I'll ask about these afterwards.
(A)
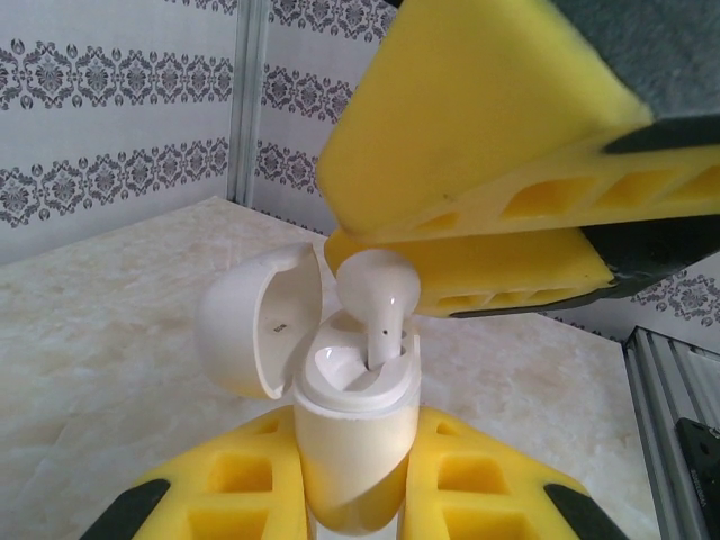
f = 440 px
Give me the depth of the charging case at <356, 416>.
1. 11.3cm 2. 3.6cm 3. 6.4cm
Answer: 3.
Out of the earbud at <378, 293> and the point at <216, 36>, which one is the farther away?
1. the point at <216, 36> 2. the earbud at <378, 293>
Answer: 1.
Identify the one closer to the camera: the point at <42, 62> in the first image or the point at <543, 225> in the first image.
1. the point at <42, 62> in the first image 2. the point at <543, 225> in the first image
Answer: 2.
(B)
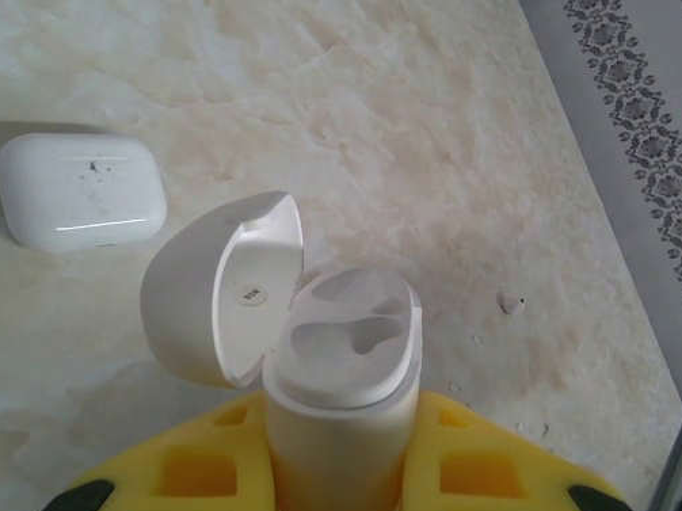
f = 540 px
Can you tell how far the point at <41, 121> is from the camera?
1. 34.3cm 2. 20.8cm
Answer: 2.
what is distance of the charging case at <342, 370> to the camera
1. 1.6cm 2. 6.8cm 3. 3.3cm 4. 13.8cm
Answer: 2.
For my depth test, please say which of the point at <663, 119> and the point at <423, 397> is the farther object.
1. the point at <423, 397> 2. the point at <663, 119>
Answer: 2.
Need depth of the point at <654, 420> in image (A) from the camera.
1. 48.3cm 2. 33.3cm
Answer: 1.
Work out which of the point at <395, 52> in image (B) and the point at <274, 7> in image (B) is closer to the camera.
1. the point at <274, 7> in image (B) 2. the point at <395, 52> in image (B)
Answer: 1.
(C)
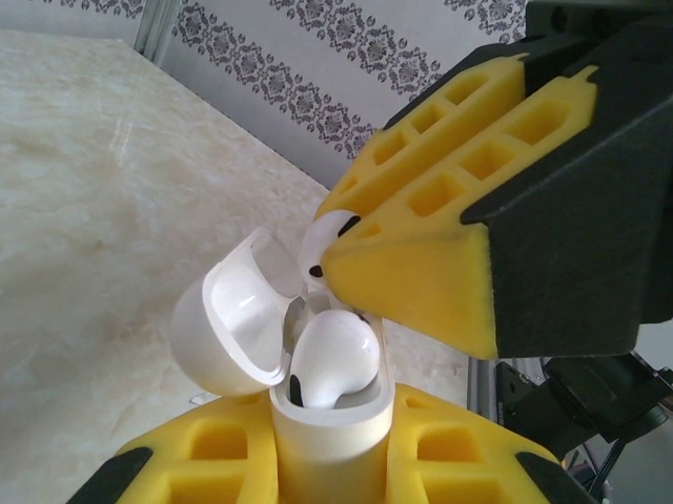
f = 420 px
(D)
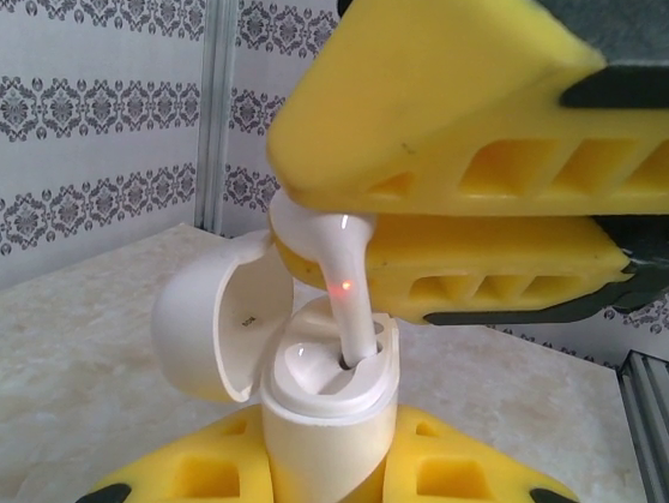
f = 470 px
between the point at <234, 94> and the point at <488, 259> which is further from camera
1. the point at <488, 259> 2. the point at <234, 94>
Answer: 2.
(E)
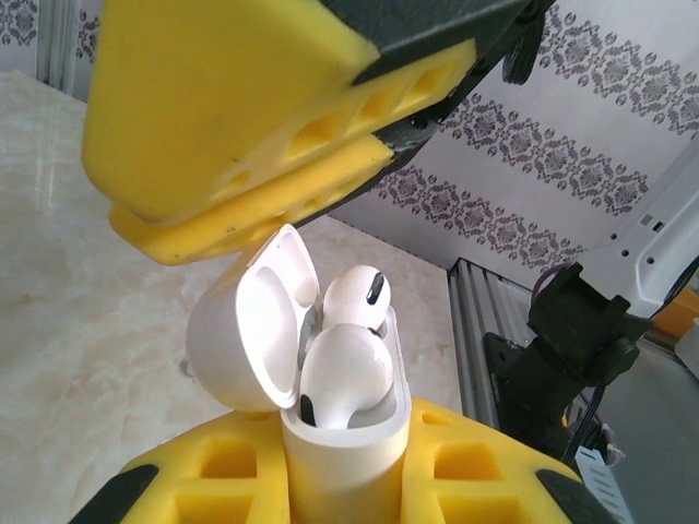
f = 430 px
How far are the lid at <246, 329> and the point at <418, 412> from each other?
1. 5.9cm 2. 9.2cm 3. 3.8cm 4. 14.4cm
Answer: 3.
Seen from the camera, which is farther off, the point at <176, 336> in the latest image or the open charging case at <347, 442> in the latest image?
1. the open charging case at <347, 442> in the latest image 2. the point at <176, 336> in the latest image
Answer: 2.
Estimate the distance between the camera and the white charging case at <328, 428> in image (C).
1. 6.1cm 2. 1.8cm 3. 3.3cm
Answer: 1.
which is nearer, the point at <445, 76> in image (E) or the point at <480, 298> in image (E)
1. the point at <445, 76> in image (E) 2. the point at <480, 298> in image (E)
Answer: 1.
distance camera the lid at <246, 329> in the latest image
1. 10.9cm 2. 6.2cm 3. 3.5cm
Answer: 2.
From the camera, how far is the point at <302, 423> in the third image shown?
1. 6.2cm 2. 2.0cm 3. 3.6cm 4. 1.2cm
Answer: 1.
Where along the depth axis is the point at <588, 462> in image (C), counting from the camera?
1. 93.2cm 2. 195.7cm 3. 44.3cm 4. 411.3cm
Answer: 3.
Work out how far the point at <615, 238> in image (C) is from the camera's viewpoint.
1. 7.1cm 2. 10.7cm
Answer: 1.
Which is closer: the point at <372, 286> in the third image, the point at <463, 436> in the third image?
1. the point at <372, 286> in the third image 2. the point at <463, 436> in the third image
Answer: 2.
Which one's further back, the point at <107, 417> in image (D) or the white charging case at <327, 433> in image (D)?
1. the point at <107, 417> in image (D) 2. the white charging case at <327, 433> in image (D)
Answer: 1.
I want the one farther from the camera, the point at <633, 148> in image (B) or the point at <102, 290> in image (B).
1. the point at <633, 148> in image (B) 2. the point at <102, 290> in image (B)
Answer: 1.
